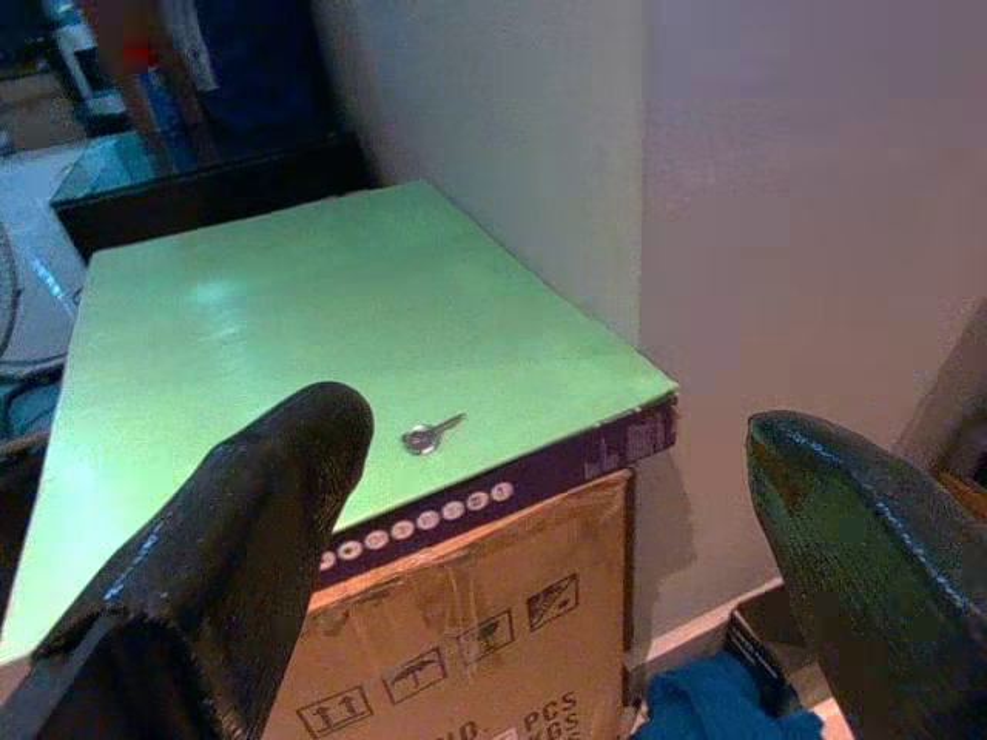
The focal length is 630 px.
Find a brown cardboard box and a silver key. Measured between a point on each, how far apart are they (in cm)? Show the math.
Brown cardboard box: at (485, 635), depth ≈ 49.3 cm
Silver key: at (423, 438), depth ≈ 45.4 cm
Offset in the image plane ≈ 16.6 cm
Depth offset = 49.3 - 45.4 = 3.9 cm
Distance = √(offset in the image plane² + depth offset²) = √(16.6² + 3.9²) = 17.1 cm
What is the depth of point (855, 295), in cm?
53.7
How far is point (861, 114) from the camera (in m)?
0.434
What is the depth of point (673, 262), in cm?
45.1
